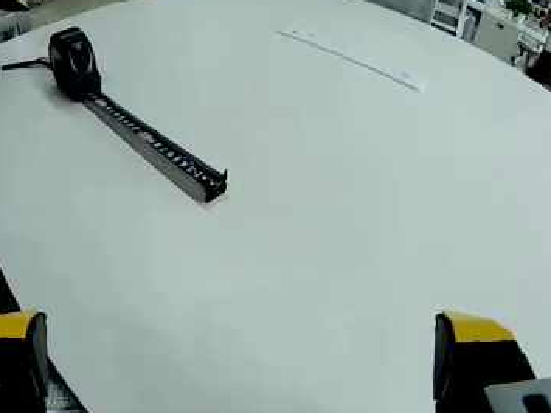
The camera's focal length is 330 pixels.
Operator: Which sits closer to the camera, the spot at pixel (336,396) or the spot at pixel (115,202), in this frame?
Robot: spot at pixel (336,396)
Operator: Please determine how far apart the spot at pixel (101,292) and the spot at pixel (325,101) are. [cm]
Robot: 36
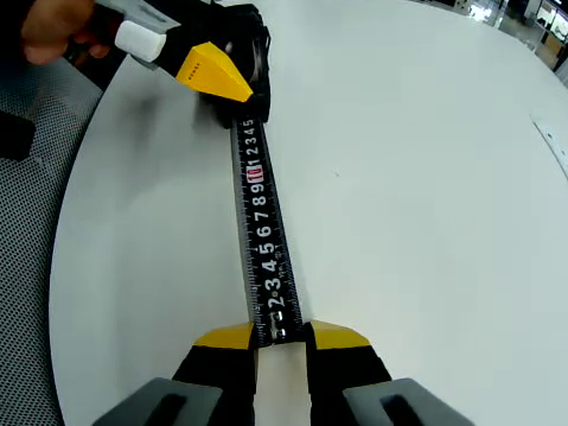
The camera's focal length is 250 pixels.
Operator: Which sits closer to the camera, the spot at pixel (414,110) or the spot at pixel (337,241), in this frame?
Robot: spot at pixel (337,241)
Operator: Please determine how far apart the spot at pixel (414,110) and the spot at pixel (337,241) are. [cm]
Robot: 15
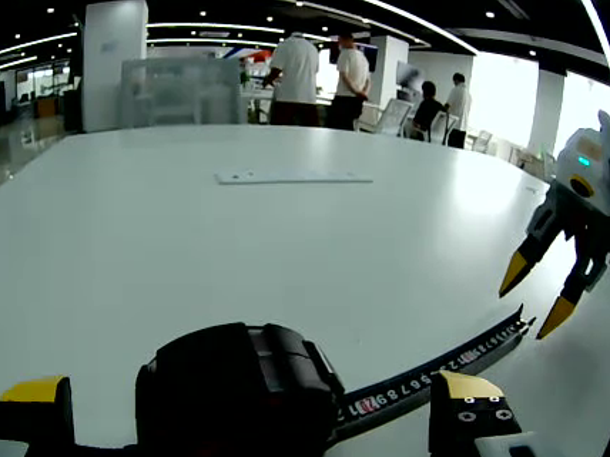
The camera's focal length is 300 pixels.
Operator: Which sits closer to the camera, the spot at pixel (405,417) or the spot at pixel (499,168), in this frame?
Robot: spot at pixel (405,417)
Operator: Please determine how far apart the spot at pixel (325,342) and the spot at pixel (405,417) are. [cm]
Robot: 8
